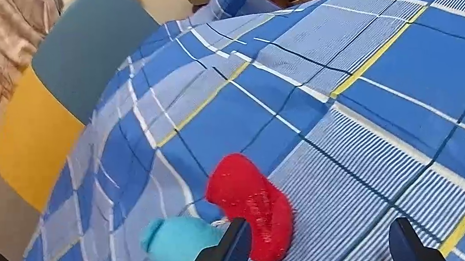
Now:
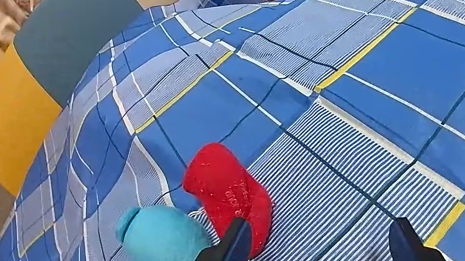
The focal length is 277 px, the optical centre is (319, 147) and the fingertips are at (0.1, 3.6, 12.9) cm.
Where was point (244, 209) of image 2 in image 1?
[265, 216]
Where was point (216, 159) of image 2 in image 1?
[237, 169]
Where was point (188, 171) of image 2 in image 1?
[210, 182]
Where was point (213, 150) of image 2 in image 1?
[234, 160]
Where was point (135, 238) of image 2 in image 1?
[158, 248]
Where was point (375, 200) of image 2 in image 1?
[394, 203]
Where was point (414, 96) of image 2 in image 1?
[428, 96]
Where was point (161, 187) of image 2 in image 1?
[185, 198]
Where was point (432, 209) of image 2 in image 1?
[451, 209]
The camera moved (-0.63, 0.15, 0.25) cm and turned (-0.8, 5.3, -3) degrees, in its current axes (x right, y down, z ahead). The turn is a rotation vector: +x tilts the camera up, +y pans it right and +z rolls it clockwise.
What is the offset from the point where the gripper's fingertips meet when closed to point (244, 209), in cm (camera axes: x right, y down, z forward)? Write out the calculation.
Match in image 1: (265, 216)
Lens distortion: small
Without the rotation = (265, 216) rotated by (0.8, -5.3, 3) degrees = (235, 210)
Shift in x = 235 - 244 = -9 px, too small to triangulate
Depth ~ 19.1 cm
Right of the camera ~ -5.4 cm
Down from the camera ~ 4.4 cm
From the fingertips = (right, down, depth) - fingertips = (-5.4, 4.4, 19.1) - (0.1, 3.6, 12.9) = (-5.5, 0.8, 6.2) cm
Between the fingers? no
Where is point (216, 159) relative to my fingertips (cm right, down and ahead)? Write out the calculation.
Match in image 1: (237, 169)
Lens distortion: too large to triangulate
Depth ~ 20.3 cm
Right of the camera ~ -7.9 cm
Down from the camera ~ 0.9 cm
From the fingertips = (right, down, depth) - fingertips = (-7.9, 0.9, 20.3) - (0.1, 3.6, 12.9) = (-8.0, -2.7, 7.4) cm
Between the fingers? no
